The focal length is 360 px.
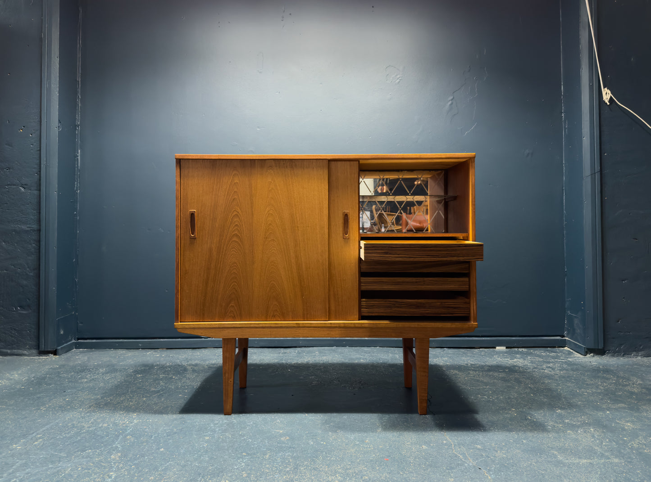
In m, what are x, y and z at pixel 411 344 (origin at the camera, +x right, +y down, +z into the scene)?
(0.47, 0.56, 1.97)

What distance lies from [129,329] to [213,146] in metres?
1.49

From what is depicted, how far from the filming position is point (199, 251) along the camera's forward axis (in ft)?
5.33

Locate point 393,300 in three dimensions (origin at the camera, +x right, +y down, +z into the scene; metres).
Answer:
(0.31, 0.27, 1.62)

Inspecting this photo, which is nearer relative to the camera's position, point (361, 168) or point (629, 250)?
point (361, 168)

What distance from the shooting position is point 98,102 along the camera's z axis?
268 cm

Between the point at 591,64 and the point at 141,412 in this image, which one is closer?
the point at 141,412

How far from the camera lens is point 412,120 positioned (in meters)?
2.71

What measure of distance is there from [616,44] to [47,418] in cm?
396

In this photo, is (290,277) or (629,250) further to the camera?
(629,250)

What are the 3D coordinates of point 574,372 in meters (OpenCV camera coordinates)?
(1.48, 0.78, 2.15)

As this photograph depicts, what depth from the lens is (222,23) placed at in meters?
2.69

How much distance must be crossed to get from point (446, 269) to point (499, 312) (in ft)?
4.58

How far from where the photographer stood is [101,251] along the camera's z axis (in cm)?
267

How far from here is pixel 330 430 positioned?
151 cm

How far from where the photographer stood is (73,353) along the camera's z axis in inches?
99.4

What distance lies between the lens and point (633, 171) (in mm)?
2480

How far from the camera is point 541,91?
2.70 m

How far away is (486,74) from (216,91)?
203 cm

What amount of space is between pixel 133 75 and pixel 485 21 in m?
2.65

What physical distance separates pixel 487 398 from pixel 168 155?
8.47 ft
